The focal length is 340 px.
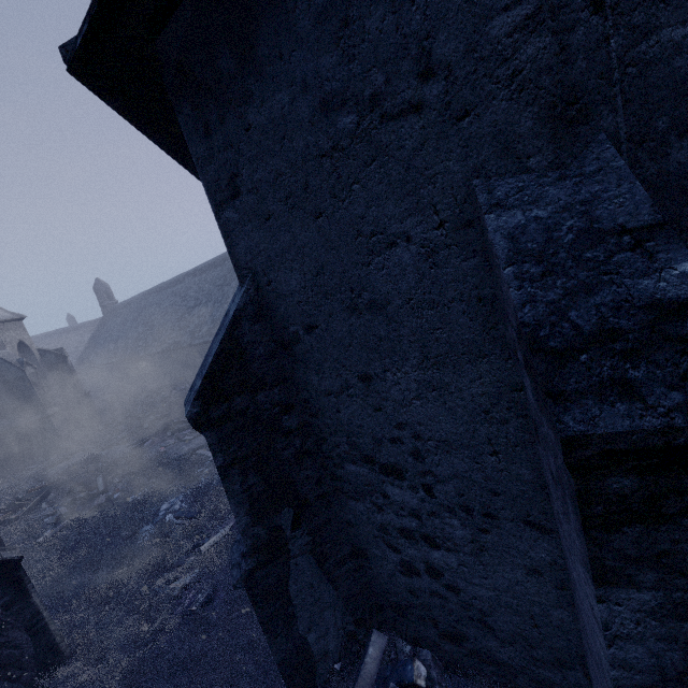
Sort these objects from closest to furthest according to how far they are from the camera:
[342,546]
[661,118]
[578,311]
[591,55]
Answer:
[578,311] < [591,55] < [661,118] < [342,546]

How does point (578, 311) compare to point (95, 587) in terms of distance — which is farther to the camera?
point (95, 587)

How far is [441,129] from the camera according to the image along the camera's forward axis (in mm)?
2121

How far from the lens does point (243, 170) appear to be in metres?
3.10

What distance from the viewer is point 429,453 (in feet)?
10.0

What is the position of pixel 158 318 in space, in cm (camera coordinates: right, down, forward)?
(-1769, -241, 3281)

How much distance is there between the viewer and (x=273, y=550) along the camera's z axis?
12.2 feet

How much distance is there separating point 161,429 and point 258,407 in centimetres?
1547

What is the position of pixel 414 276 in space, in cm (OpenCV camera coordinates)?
(52, -50, 255)

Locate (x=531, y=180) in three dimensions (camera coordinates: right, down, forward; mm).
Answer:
(1053, -921, 1932)

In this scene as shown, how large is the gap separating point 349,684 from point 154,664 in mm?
3490

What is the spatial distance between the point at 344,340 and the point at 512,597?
278 cm

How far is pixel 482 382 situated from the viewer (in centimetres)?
255

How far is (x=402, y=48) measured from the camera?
6.84 ft

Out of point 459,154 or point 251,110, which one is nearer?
point 459,154

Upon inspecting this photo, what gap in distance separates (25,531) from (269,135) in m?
13.9

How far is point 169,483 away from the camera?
10.6 meters

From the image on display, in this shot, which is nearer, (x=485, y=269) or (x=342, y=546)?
(x=485, y=269)

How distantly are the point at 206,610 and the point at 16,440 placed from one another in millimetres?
18727

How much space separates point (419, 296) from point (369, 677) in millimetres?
4359

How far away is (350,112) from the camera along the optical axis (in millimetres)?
2389

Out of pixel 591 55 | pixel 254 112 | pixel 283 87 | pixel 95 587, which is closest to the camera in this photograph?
pixel 591 55

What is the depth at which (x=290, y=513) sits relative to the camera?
3.79 meters
